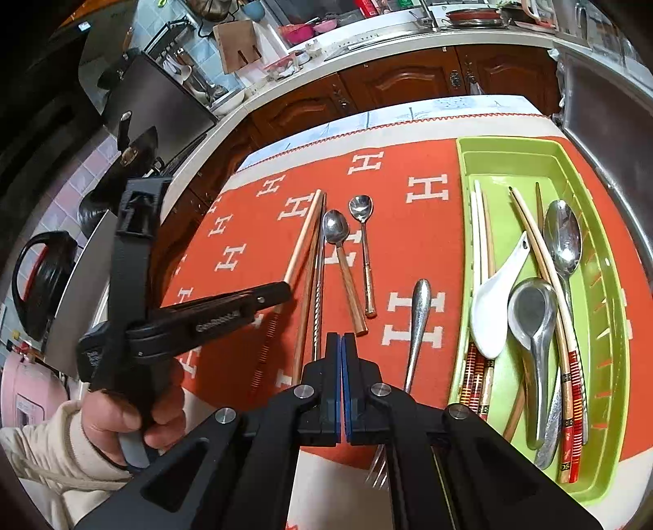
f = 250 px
depth to the metal ladle spoon near (x=531, y=310):
12.3 centimeters.
depth to the fork near (x=420, y=310):
18.0 centimeters.
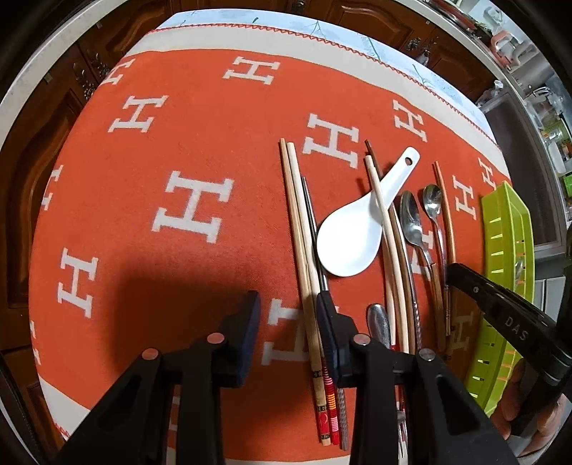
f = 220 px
depth to the orange cloth near (x=200, y=150):
13.9 centimeters.
depth to the point at (x=469, y=225):
17.9 centimeters.
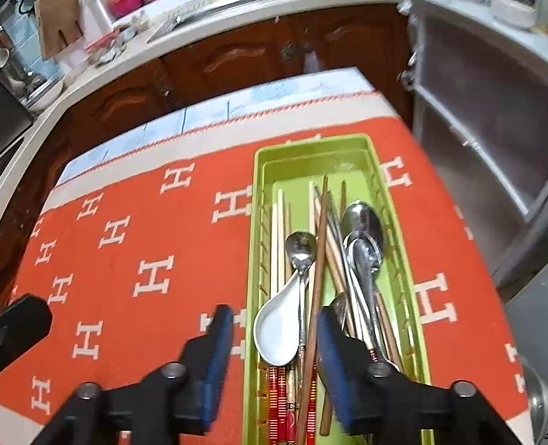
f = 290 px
depth to the point at (x=482, y=273):
20.6 centimeters.
depth to the orange H-patterned tablecloth near (x=148, y=278):
28.8 centimeters.
